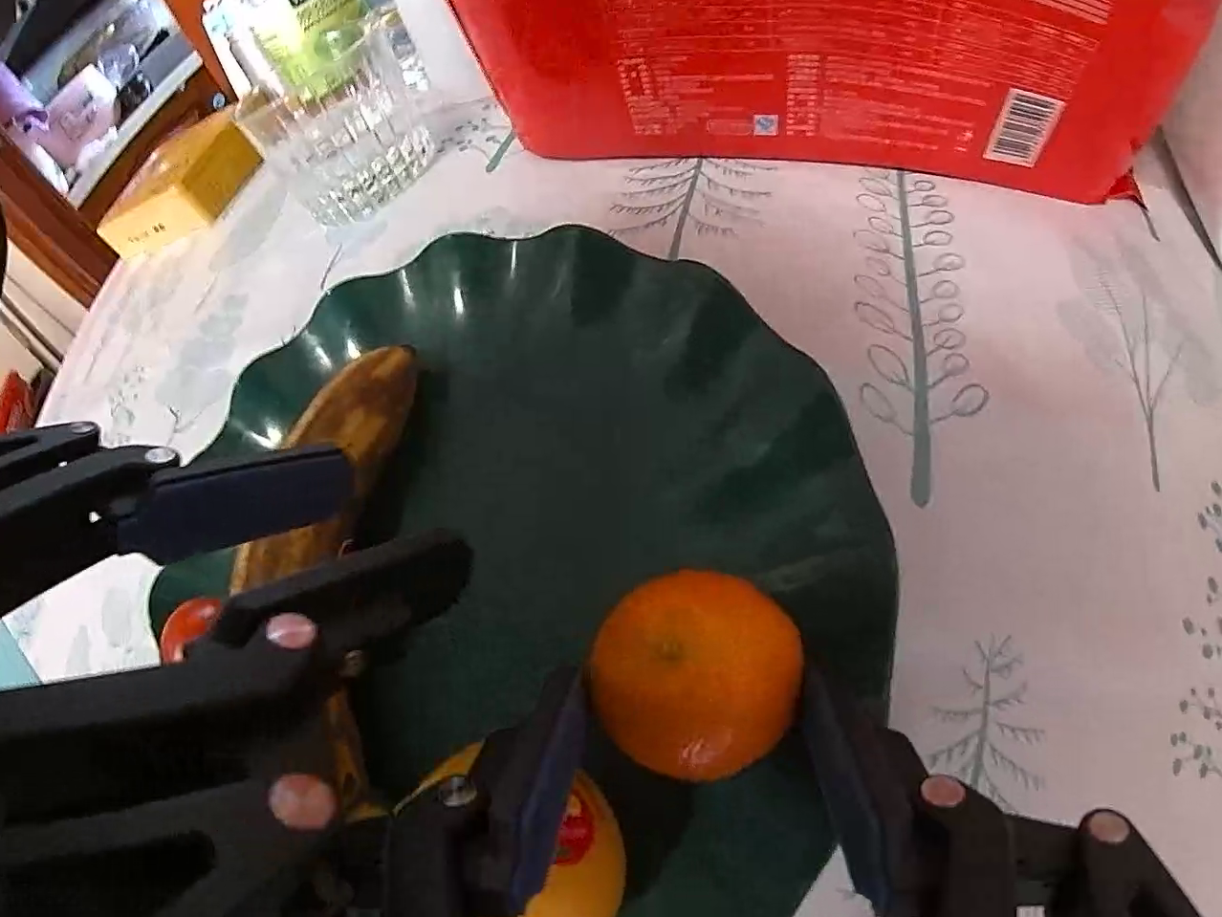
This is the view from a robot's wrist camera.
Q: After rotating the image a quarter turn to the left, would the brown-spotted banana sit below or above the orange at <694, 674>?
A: below
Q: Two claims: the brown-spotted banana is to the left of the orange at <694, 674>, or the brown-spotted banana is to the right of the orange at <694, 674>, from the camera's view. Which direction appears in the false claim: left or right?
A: right
